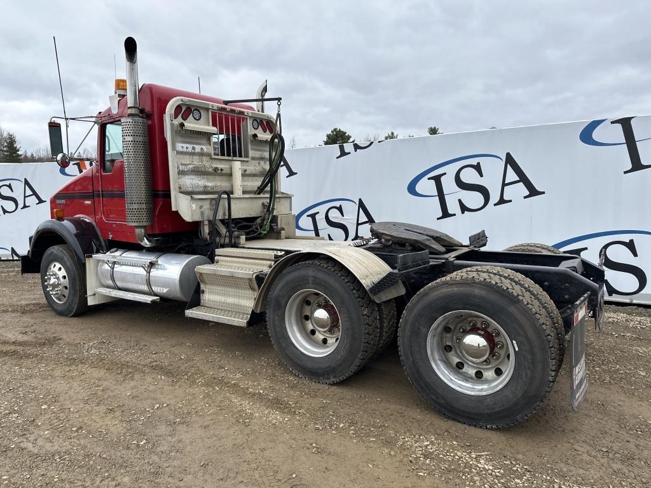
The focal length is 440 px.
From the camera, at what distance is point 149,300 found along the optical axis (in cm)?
527

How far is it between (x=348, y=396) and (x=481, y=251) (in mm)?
2086

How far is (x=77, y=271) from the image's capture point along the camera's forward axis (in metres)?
6.03

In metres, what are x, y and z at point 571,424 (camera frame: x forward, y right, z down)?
(3.22, 1.78, 1.31)

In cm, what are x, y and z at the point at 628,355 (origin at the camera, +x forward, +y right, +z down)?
(457, 312, 115)

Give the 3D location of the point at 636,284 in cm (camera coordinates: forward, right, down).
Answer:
(647, 453, 59)

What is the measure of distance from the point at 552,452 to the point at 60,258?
20.4 ft

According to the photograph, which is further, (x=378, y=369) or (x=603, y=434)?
(x=378, y=369)

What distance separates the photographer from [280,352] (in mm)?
4160

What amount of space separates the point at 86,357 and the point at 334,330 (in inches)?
108

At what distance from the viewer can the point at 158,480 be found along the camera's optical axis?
2.65 metres

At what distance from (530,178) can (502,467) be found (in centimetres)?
528

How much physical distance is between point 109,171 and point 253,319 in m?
2.97

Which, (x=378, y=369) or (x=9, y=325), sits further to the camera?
(x=9, y=325)

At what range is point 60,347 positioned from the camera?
5.05 metres

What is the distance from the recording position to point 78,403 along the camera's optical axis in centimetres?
364

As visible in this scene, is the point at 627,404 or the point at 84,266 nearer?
the point at 627,404

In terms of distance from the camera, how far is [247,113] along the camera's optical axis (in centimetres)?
584

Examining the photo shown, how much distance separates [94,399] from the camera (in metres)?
3.70

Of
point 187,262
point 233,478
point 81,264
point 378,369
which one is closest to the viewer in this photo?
point 233,478

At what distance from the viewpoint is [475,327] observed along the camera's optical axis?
10.7 feet

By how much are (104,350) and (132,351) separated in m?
0.33

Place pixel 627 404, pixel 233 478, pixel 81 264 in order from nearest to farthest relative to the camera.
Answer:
pixel 233 478 < pixel 627 404 < pixel 81 264
